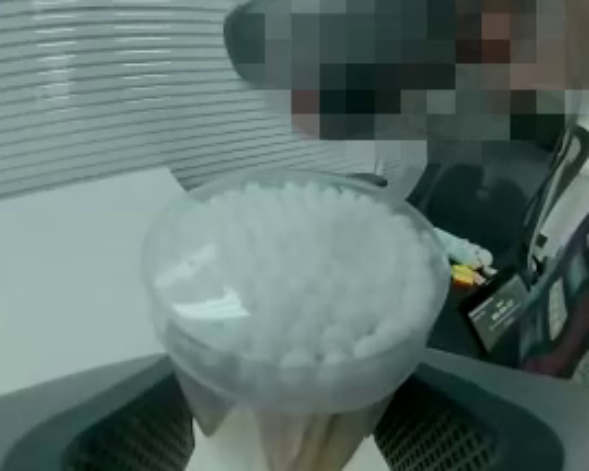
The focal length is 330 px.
Q: what is distance of pixel column 93, row 178 to the camera
Give it in centimeters. Tell me briefly.
A: About 54.0 cm.
Q: what is distance of pixel column 217, row 161 to the camera
Give it in centimeters. Tell me briefly.
A: About 68.4 cm.
Q: what is distance of pixel column 134, row 29 to the camera
Give it in centimeters. Tell me briefly.
A: About 44.6 cm.
Q: what is distance of pixel column 500, row 248 to the camera
Give it in centimeters. Tell me briefly.
A: About 94.2 cm.
Q: what is distance of pixel column 572, row 200 to the camera
Give it in centimeters. Tell me briefly.
A: About 93.0 cm.
